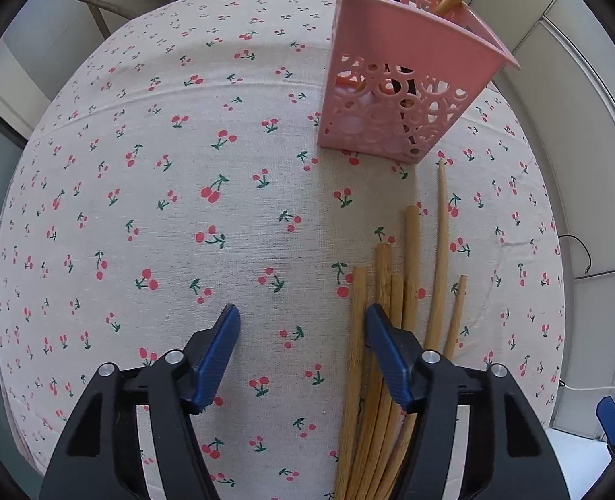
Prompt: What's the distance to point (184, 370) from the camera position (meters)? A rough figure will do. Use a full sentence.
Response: Point (184, 370) is at a depth of 0.07 m.

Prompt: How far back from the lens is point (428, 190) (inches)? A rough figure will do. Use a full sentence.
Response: Point (428, 190) appears at a camera distance of 6 in.

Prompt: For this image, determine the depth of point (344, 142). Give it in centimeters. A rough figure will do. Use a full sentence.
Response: Point (344, 142) appears at a camera distance of 14 cm.

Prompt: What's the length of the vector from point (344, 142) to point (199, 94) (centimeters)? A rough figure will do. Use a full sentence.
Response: In the real scene, point (344, 142) and point (199, 94) are separated by 12 cm, point to point.

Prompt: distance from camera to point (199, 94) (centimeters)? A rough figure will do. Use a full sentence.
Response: The range from the camera to point (199, 94) is 15 cm.

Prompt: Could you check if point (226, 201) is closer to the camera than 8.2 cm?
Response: no

